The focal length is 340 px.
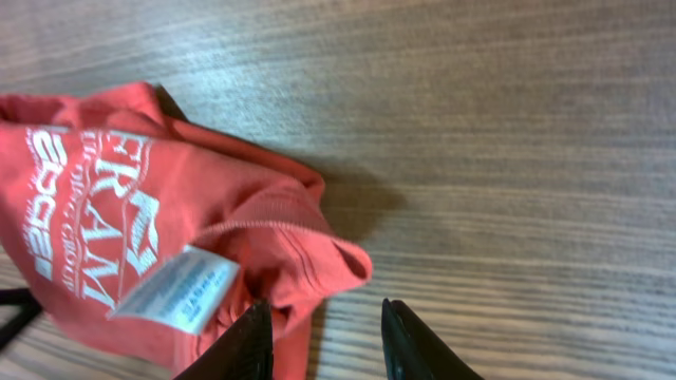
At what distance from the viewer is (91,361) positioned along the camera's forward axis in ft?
0.921

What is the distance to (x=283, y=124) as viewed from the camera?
18.7 cm

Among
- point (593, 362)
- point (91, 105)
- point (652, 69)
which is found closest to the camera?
point (652, 69)

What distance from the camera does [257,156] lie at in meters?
0.190

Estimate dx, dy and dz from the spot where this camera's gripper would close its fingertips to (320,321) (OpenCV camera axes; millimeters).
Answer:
(-8, 43, 105)

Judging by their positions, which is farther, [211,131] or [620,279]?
[211,131]

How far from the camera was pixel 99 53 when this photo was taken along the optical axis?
222mm

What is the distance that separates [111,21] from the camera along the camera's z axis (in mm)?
215

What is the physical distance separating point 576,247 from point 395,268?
8.2 cm

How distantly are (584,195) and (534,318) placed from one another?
0.201 ft

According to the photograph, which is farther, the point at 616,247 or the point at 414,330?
the point at 616,247

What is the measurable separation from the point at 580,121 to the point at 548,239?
0.171 feet

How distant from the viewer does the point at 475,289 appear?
0.167m

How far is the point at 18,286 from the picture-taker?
0.970ft

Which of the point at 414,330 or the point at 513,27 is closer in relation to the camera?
the point at 414,330

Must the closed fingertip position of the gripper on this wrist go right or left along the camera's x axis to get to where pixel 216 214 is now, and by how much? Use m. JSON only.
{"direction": "left", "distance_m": 0.051}

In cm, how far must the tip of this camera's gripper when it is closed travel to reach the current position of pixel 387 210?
8.9

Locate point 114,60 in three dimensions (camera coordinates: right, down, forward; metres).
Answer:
(-0.142, -0.083, 0.219)

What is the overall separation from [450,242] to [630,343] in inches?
3.39

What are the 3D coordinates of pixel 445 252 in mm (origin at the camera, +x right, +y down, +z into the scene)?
(55, 32, 169)

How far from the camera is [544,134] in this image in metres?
0.147

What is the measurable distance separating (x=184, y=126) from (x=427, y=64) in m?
0.138

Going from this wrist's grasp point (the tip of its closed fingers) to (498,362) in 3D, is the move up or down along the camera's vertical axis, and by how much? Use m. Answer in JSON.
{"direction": "down", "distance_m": 0.052}

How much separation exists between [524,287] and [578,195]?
0.158ft

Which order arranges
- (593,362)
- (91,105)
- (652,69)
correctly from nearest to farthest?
(652,69), (593,362), (91,105)

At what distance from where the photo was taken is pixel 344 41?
0.553ft

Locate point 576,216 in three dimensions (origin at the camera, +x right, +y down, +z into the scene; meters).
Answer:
(0.105, 0.012, 0.148)
